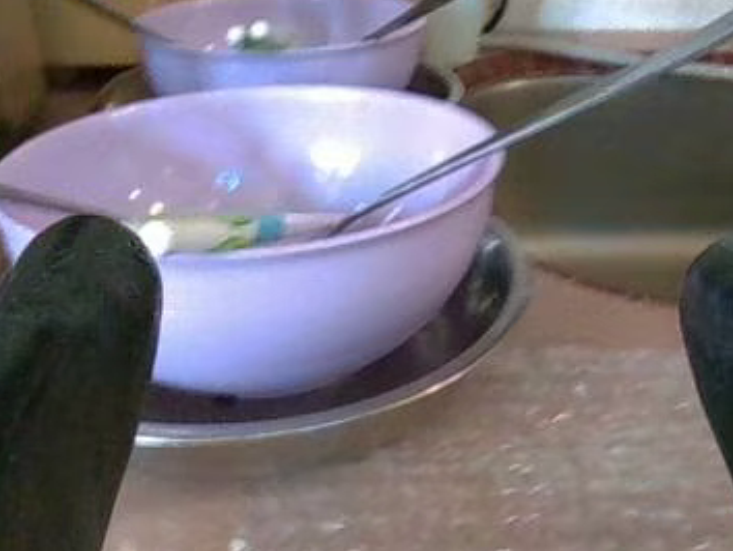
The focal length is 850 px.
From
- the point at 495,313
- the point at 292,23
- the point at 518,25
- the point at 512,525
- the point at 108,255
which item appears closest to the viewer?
the point at 108,255

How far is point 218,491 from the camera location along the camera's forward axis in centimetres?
21.7

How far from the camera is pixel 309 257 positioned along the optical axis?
19.1 cm

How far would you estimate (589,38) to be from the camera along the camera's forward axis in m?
0.627

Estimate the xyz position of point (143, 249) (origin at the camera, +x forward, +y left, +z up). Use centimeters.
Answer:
(10.1, 2.7, 0.3)

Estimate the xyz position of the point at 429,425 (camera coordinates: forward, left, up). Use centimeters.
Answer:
(23.6, -1.8, -4.2)

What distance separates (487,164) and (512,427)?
0.074 m

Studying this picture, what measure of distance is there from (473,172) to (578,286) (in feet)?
0.277

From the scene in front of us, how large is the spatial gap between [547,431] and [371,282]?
71mm

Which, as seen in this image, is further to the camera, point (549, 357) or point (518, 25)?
point (518, 25)

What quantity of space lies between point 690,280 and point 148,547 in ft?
0.491

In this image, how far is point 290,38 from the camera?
463 mm

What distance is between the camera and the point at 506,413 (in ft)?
0.788

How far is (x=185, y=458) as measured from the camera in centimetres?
21.9

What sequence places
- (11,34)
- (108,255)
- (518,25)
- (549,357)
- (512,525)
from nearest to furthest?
(108,255) < (512,525) < (549,357) < (11,34) < (518,25)

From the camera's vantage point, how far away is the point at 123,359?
0.088 meters

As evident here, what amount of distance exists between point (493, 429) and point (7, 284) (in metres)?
0.170

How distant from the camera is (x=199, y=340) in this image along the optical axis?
20.3cm

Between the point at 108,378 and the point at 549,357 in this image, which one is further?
the point at 549,357

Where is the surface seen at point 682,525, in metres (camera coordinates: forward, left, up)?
(0.202, -0.076, -0.060)

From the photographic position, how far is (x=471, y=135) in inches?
10.31

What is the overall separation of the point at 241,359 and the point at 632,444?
0.108 metres

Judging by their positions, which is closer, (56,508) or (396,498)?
(56,508)
